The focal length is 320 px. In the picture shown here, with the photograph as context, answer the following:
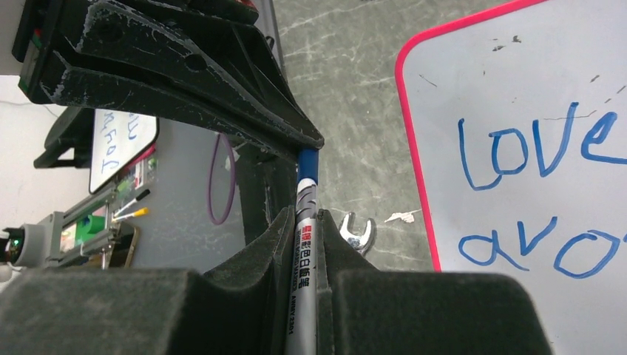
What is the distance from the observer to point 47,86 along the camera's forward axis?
12.1 centimetres

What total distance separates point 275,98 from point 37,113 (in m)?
2.838

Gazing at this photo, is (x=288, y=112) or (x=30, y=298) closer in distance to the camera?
(x=30, y=298)

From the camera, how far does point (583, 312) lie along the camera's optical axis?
0.724 ft

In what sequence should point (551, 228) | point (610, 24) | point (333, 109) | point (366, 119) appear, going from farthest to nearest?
point (333, 109), point (366, 119), point (551, 228), point (610, 24)

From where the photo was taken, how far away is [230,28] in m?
0.168

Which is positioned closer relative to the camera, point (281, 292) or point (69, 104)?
point (281, 292)

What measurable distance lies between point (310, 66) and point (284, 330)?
47.9 cm

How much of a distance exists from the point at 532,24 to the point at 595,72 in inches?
1.71

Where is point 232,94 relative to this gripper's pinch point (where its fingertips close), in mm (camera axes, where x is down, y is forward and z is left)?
(-57, 3, 35)

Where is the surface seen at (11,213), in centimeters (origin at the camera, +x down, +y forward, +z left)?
(23.0, 196.1, 190.2)

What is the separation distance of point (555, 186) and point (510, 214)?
0.033 meters

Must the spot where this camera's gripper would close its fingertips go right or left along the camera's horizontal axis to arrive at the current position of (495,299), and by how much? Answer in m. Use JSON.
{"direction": "right", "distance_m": 0.024}

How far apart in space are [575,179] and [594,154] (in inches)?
0.69

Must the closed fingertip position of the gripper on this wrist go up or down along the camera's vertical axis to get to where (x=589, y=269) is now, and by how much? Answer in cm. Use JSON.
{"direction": "down", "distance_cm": 4.3}

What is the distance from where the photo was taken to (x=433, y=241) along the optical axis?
262 millimetres

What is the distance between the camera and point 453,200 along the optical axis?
0.242 metres

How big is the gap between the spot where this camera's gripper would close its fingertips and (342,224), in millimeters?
273

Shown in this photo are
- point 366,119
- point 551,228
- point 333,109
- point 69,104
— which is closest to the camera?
point 69,104

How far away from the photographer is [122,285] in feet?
0.109

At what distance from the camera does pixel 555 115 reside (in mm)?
193

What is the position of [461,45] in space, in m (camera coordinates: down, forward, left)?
(-0.084, 0.206, -0.092)

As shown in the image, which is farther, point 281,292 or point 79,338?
point 281,292

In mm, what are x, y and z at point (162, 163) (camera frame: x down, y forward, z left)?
(-28, 684, 337)

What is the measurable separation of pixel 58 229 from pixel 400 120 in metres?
0.948

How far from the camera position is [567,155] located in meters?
0.196

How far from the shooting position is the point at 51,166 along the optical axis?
1.054 metres
